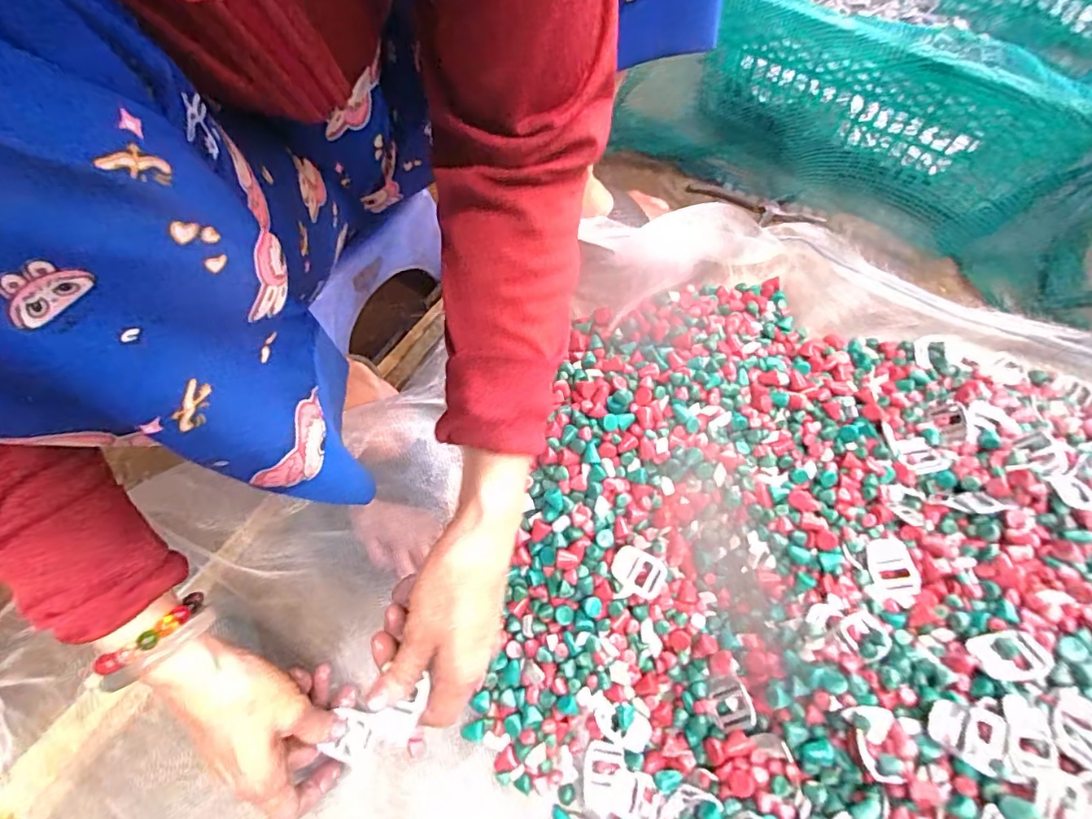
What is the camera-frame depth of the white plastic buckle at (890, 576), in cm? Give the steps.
Opposite edges: (894, 537), (894, 602)
True span across the view: about 4.7 cm
Apparent span = 602 - 537 = 65 px
Focal length: about 530 px
Distance from the camera = focal length * true span / apparent span = 530 * 4.7 / 65 = 38.3 cm
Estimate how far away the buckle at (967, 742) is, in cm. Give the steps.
Opposite edges: (929, 712), (1005, 758)
True span across the view: about 5.1 cm
Apparent span = sqrt((1005 - 929)^2 + (758 - 712)^2) = 89 px
Distance from the camera = focal length * true span / apparent span = 530 * 5.1 / 89 = 30.4 cm
